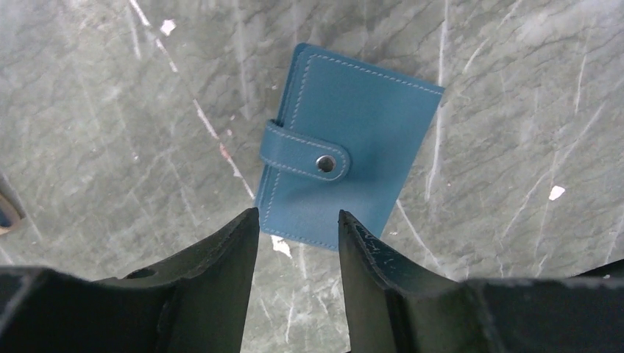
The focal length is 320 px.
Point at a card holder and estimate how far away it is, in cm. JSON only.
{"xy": [343, 137], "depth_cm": 16.1}
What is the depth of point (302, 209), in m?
0.177
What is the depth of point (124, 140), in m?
0.182
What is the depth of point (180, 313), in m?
0.062
